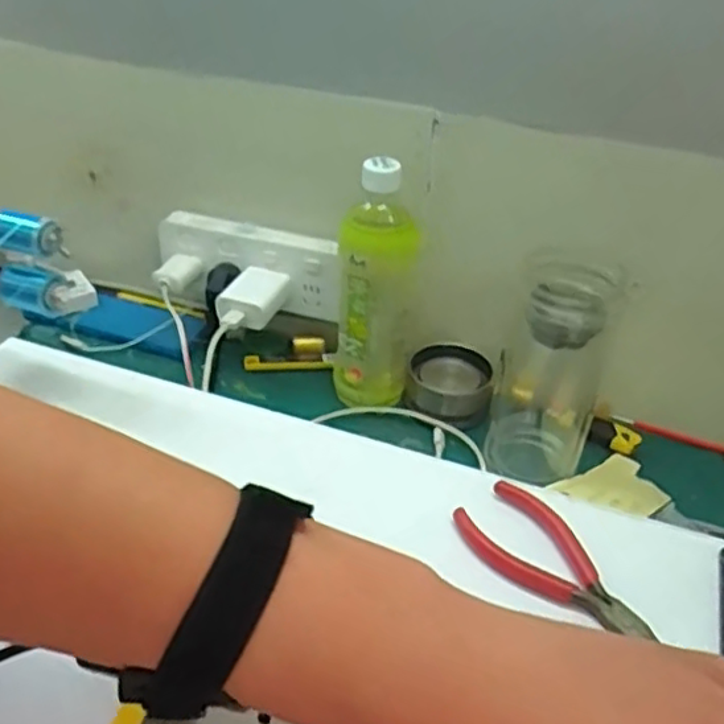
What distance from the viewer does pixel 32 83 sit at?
714mm

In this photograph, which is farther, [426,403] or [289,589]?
[426,403]

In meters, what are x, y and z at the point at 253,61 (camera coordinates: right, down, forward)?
(-0.115, -0.316, 0.802)

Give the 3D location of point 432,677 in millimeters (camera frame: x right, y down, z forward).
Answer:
(22, 97, 235)

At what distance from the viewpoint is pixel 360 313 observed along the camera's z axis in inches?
24.67

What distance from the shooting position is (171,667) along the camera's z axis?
229 millimetres

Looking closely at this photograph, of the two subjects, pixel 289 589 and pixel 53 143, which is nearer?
pixel 289 589

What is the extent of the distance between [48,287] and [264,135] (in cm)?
27.3

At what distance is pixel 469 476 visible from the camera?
16.92 inches

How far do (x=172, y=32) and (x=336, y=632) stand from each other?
2.329ft

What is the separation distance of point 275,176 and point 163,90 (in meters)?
0.119

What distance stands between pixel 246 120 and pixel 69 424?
457mm

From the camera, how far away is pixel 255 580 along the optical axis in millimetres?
236

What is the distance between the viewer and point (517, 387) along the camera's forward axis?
66.2 cm

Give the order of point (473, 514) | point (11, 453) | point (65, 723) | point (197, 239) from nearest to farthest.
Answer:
point (11, 453)
point (65, 723)
point (473, 514)
point (197, 239)

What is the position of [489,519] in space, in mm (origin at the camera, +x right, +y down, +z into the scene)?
(68, 84, 404)

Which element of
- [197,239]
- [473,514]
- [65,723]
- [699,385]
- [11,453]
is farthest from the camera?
[197,239]

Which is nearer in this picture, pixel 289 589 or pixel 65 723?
pixel 289 589

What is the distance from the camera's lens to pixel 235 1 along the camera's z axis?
0.725 m

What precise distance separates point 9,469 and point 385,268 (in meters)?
0.409

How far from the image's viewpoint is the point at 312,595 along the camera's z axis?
23.8cm

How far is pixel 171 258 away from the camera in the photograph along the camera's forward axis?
0.727 m

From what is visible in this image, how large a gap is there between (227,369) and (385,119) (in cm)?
27.4
